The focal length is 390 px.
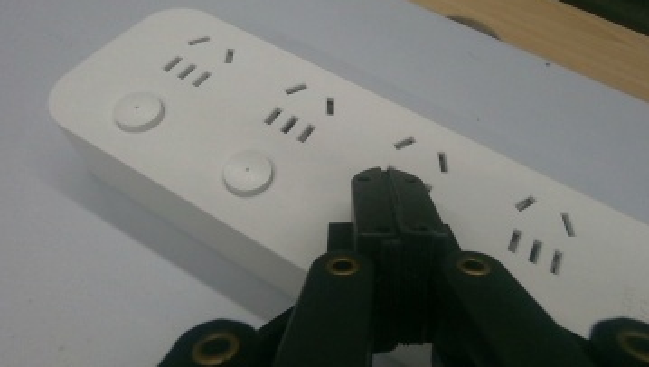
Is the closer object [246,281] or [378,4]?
[246,281]

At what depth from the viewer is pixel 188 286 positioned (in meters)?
0.130

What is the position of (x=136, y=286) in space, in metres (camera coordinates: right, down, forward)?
(-0.060, 0.033, 0.129)

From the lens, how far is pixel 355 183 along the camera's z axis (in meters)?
0.104

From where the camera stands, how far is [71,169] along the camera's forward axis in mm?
149

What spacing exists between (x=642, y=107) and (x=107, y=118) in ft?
0.774

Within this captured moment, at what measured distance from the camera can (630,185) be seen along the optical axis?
0.542ft

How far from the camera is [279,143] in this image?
122mm

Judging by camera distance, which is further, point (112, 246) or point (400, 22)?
point (400, 22)

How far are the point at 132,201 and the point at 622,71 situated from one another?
27.7 centimetres

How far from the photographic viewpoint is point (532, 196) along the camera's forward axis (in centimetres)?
11.9

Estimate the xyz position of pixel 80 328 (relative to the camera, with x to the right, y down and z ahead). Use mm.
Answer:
(-74, 44, 122)

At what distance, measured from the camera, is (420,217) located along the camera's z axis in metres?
0.075

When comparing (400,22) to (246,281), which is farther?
(400,22)

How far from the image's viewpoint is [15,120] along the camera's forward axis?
15.8cm

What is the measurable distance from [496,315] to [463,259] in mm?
14

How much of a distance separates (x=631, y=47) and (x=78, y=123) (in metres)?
0.308

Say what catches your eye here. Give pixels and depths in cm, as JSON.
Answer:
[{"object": "strip", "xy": [319, 143], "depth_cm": 12.3}]
